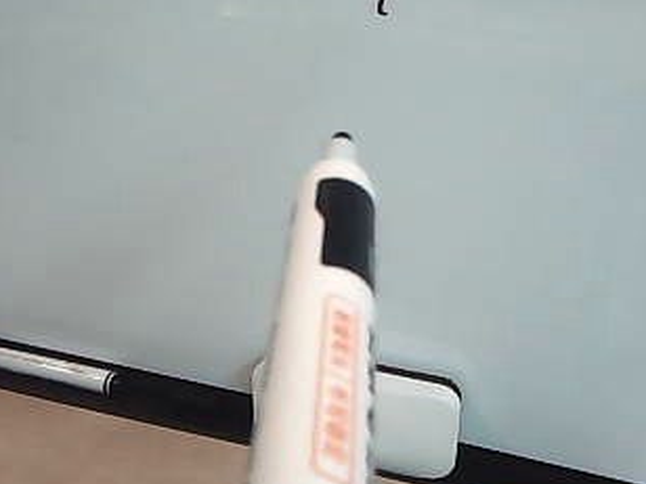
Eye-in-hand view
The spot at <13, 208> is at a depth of 63.2 cm.
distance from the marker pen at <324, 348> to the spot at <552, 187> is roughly 39.3 cm
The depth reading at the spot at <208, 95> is 54.2 cm.
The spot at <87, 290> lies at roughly 64.5 cm from the camera.
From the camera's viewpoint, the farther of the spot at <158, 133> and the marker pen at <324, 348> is the spot at <158, 133>.
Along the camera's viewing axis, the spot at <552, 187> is 49.5 cm out.
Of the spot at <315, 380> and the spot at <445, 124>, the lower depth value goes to the spot at <315, 380>.
